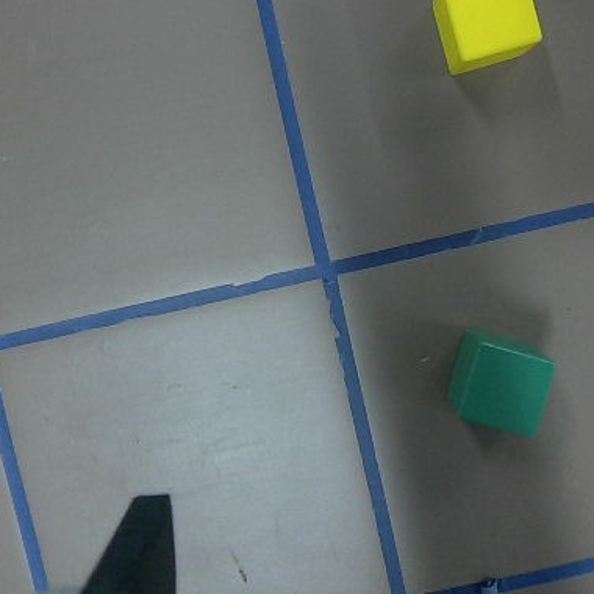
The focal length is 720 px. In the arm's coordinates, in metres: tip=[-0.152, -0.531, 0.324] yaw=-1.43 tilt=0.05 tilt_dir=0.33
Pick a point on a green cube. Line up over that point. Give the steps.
Green cube: at (500, 388)
Going straight down, the gripper lands at: (356, 302)
Error right in the picture ≈ 0.086 m
Error up in the picture ≈ -0.047 m
Picture right, in the arm's axes = (cos(yaw), sin(yaw)) = (cos(-1.43), sin(-1.43)) = (0.140, -0.990)
Picture up, in the arm's axes = (-sin(yaw), cos(yaw)) = (0.990, 0.140)
Move = error right × picture right + error up × picture up = 0.086 × (0.140, -0.990) + (-0.047) × (0.990, 0.140) = (-0.034, -0.092) m
New position = tip + move = (-0.152, -0.531) + (-0.034, -0.092) = (-0.186, -0.623) m
Distance to move = √((-0.034)² + (-0.092)²) = 0.098 m
Lined up before the move (within 0.02 m)? 0.098 ≥ 0.02, so no
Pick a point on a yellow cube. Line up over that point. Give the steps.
Yellow cube: at (482, 8)
Going straight down, the gripper lands at: (356, 302)
Error right in the picture ≈ 0.075 m
Error up in the picture ≈ 0.181 m
Picture right, in the arm's axes = (cos(yaw), sin(yaw)) = (cos(-1.43), sin(-1.43)) = (0.140, -0.990)
Picture up, in the arm's axes = (-sin(yaw), cos(yaw)) = (0.990, 0.140)
Move = error right × picture right + error up × picture up = 0.075 × (0.140, -0.990) + 0.181 × (0.990, 0.140) = (0.190, -0.049) m
New position = tip + move = (-0.152, -0.531) + (0.190, -0.049) = (0.038, -0.580) m
Distance to move = √(0.190² + (-0.049)²) = 0.196 m
Lined up before the move (within 0.02 m)? 0.196 ≥ 0.02, so no
